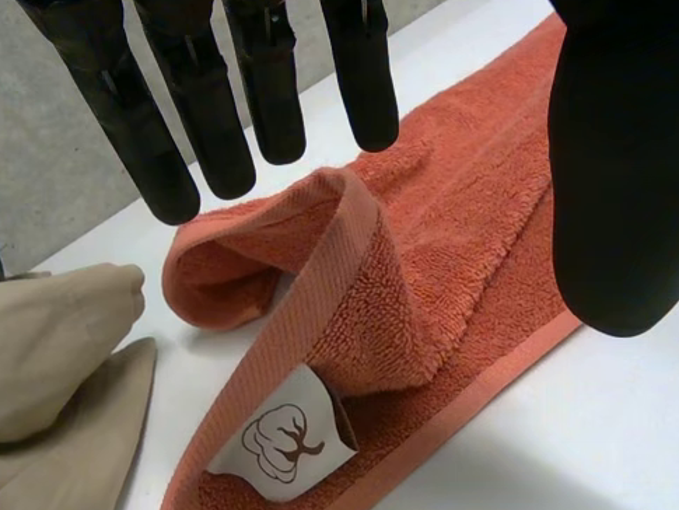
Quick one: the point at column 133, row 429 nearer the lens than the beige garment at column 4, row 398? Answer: no
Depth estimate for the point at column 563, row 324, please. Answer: 0.213 m
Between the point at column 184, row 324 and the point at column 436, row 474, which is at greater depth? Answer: the point at column 184, row 324
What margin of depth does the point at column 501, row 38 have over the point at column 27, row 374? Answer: 0.335 m
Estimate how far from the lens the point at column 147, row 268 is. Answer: 0.457 m
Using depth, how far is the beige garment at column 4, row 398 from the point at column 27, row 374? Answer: 0.013 m
